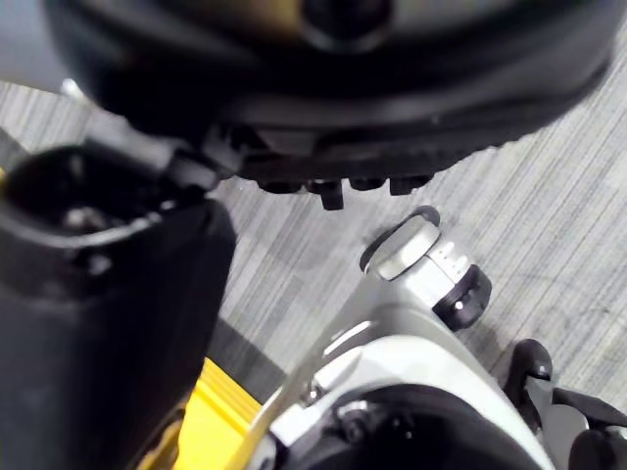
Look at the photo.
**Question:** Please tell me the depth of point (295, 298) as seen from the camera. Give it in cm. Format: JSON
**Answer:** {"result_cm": 70.3}

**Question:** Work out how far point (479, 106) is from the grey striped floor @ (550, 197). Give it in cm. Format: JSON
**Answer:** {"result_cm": 65.6}

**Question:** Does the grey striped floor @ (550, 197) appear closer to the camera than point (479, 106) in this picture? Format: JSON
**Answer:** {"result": false}

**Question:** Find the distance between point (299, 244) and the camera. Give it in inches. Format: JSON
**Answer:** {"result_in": 27.4}

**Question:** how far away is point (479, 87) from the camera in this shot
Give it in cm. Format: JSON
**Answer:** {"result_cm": 4.7}

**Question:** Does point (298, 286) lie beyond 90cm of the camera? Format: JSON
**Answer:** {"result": false}

